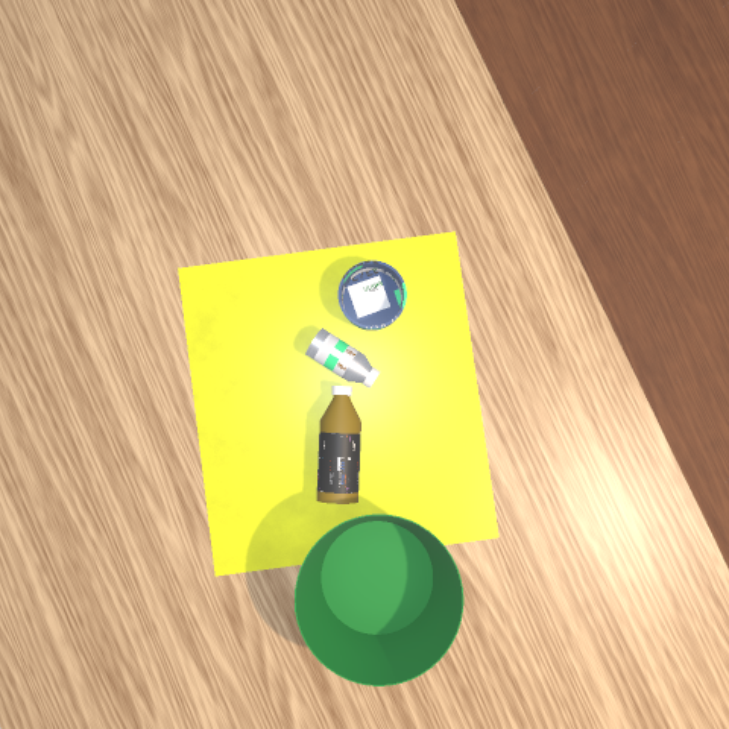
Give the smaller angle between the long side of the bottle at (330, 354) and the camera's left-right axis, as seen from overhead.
33°

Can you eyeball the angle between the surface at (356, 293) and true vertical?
90°

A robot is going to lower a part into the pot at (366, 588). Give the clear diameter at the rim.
22.2 centimetres

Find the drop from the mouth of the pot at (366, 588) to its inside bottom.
12.7 centimetres

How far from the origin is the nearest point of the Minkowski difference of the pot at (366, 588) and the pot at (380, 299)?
26.8 centimetres

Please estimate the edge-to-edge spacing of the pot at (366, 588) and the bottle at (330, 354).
18.9 centimetres

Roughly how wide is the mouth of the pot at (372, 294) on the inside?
9.4 centimetres

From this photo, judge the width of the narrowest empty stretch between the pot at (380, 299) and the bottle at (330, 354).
3.0 centimetres

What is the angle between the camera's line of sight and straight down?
3°

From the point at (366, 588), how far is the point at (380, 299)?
43.7 centimetres

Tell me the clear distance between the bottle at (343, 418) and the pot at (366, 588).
2.5 centimetres

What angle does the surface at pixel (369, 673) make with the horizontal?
79°

